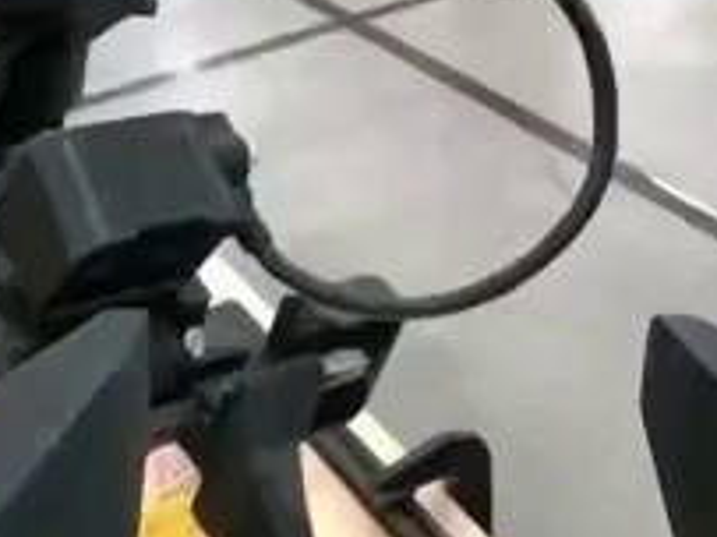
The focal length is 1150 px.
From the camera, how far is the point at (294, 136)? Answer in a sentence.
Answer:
The camera is 3.0 m from the point at (294, 136).
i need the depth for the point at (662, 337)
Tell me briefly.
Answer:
About 0.1 m from the camera.
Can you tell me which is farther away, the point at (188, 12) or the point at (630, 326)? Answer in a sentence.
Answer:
The point at (188, 12) is farther.
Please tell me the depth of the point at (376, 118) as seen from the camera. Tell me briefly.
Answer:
Looks like 3.0 m.
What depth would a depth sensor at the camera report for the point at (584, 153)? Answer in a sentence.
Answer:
It's about 2.8 m away.
